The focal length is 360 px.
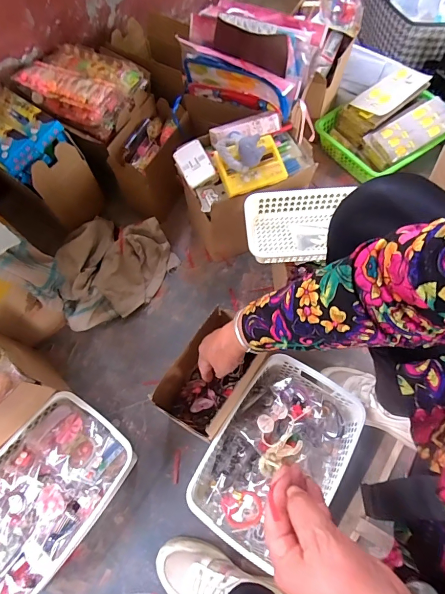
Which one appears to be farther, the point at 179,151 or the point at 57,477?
the point at 179,151

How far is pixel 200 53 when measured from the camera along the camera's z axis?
68.5 centimetres

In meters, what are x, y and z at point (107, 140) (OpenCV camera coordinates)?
(-0.255, -0.346, 0.802)

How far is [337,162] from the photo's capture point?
0.98 meters

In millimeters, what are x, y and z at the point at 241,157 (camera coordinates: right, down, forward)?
(34, -243, 629)

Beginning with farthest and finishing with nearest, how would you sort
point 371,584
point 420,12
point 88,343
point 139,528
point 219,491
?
point 420,12, point 88,343, point 139,528, point 219,491, point 371,584

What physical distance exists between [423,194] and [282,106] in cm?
43.7

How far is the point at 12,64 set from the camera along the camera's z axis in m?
0.83

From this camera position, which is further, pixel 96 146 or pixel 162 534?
pixel 96 146

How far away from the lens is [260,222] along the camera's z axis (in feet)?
2.20

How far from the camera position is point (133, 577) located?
609 millimetres

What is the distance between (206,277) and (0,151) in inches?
18.72

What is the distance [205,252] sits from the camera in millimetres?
876

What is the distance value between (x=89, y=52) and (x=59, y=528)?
3.202 ft

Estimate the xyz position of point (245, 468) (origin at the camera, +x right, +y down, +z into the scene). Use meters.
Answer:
(0.038, 0.289, 0.609)

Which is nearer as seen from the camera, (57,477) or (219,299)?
(57,477)

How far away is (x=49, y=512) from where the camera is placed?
0.56 meters

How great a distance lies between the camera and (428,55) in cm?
99.4

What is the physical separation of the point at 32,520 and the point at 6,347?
275 millimetres

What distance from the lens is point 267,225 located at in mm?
671

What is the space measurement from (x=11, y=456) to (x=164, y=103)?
0.79 m

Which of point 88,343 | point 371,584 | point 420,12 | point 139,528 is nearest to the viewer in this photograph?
point 371,584

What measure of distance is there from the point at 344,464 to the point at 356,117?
31.66 inches
